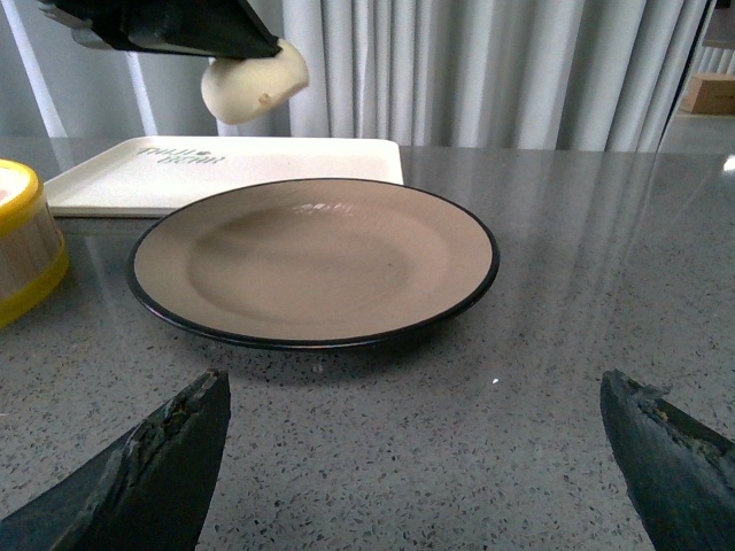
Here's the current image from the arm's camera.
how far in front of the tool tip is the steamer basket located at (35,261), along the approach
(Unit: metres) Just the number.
0.20

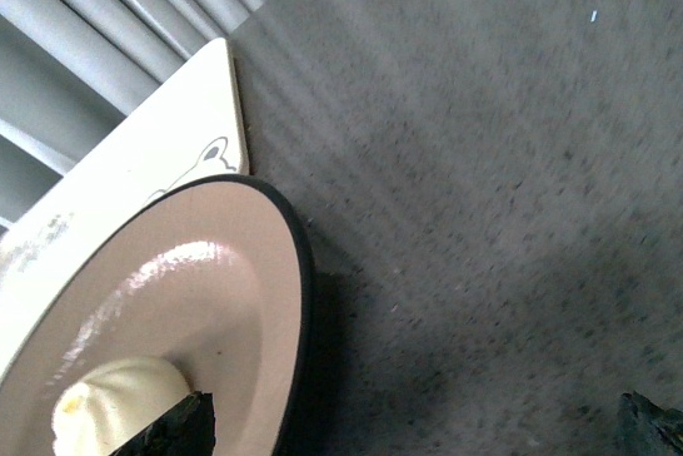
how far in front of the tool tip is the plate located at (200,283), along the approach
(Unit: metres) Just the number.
0.13

